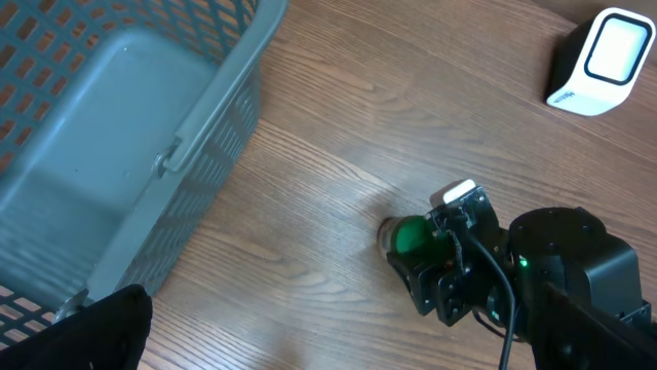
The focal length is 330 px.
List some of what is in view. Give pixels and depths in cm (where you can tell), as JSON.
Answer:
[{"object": "grey plastic mesh basket", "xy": [123, 134]}, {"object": "green-lidded container", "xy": [411, 236], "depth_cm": 39.0}]

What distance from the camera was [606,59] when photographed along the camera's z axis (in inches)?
17.90

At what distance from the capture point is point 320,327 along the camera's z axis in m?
0.457

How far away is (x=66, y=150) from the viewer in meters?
0.450

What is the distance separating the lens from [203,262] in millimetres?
452

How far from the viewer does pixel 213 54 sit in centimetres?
44.0

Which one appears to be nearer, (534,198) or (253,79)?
(253,79)

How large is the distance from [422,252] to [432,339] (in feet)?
0.593

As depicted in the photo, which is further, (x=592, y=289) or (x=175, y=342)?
(x=175, y=342)

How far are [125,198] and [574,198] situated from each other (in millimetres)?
654

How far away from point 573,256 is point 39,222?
0.583m

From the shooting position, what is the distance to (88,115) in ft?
1.499

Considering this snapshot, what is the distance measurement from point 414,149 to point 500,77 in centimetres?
18.4

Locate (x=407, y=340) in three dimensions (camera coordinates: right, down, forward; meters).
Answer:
(0.108, 0.216, 0.464)

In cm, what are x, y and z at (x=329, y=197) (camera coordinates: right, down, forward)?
(-0.1, 1.7, 47.5)

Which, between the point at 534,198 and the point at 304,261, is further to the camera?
the point at 534,198

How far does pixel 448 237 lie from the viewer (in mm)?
338

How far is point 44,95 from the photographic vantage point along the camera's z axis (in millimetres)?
422
